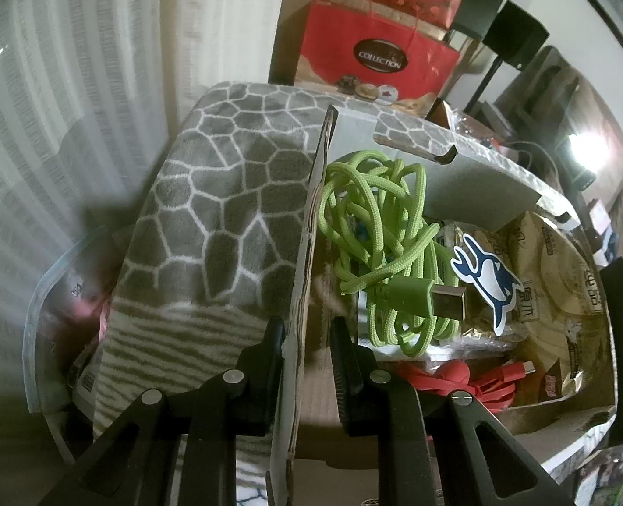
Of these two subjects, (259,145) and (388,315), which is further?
(259,145)

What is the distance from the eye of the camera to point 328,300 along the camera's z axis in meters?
0.142

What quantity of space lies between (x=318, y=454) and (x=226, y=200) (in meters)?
0.153

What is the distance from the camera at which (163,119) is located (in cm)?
27.1

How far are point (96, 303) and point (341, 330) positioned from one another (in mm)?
470

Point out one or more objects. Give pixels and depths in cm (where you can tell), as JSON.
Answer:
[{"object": "coiled green cable", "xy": [379, 246]}, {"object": "red gift bag", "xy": [376, 62], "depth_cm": 45.3}, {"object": "clear plastic bin", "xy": [47, 325]}, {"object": "blanket", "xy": [221, 216], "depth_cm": 15.8}, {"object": "red cable", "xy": [456, 373]}, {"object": "open cardboard box", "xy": [305, 237]}]

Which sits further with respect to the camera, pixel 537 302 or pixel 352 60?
pixel 352 60

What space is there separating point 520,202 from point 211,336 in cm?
22.6

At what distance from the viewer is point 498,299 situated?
0.116m

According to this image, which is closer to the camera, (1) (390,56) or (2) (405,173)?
(2) (405,173)

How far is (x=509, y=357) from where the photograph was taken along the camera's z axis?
13.5cm

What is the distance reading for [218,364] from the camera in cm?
11.9

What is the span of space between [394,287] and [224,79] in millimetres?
310

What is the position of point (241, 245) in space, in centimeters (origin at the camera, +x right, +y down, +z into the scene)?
(-4.0, -0.5, 15.2)

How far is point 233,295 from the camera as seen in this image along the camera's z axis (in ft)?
0.451

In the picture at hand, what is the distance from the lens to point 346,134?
138mm

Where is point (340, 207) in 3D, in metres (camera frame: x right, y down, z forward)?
(0.013, -0.021, 0.126)

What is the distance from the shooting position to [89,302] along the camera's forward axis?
339 mm
